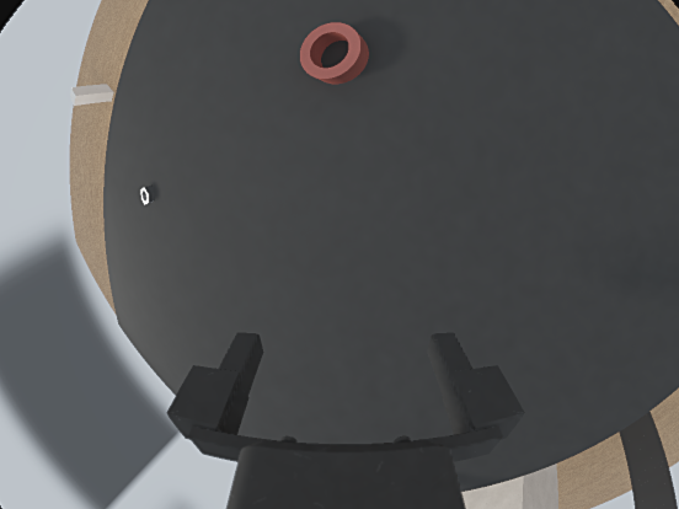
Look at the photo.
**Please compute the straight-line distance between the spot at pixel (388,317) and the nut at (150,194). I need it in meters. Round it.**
The distance is about 0.38 m.

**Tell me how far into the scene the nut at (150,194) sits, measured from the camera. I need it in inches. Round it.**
That's 13 in.

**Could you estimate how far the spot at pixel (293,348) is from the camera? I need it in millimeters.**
I'd estimate 314 mm.

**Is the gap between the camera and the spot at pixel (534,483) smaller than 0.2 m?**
no

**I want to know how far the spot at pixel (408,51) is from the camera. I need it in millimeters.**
Looks like 150 mm.

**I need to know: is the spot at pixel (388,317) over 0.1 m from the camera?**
yes

